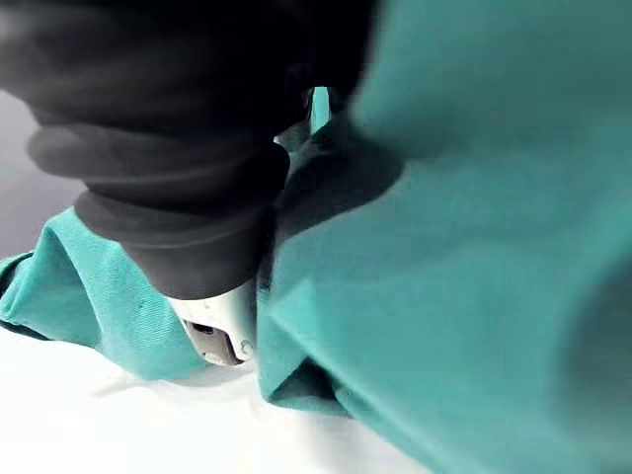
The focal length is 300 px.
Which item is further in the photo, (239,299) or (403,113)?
(239,299)

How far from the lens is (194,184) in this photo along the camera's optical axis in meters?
0.056

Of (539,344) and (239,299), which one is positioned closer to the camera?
(539,344)

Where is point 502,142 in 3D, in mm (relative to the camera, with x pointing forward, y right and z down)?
(51, 33, -18)

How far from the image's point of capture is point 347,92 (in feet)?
0.212

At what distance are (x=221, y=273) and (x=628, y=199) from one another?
7.8 centimetres

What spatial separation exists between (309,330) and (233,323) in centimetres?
2.2

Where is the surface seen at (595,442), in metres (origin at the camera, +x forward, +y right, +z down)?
(0.056, 0.056, 0.038)

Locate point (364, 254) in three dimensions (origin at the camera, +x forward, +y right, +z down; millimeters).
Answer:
(63, 12, 1)

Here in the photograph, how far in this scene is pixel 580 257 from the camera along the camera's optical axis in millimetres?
51

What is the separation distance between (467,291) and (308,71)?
0.175 feet

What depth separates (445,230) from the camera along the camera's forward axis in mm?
57

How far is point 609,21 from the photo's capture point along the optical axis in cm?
3.6

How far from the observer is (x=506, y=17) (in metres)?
0.041

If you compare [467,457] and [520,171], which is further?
[467,457]

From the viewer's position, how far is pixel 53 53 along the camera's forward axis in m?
0.039

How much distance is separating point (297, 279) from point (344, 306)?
0.043 feet

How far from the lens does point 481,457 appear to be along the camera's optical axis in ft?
0.242

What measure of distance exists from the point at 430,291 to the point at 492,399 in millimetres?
27

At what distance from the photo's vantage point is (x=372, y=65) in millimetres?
53

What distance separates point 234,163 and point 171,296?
0.040m
